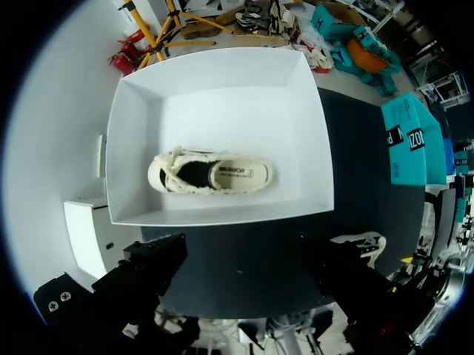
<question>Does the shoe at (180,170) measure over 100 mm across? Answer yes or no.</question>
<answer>No</answer>
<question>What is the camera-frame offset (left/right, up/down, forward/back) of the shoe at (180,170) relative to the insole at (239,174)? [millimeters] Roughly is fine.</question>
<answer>114 mm left, 6 mm up, 32 mm back</answer>
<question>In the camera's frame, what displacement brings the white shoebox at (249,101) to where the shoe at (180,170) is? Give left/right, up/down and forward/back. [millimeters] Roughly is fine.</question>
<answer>136 mm left, 171 mm down, 54 mm back</answer>
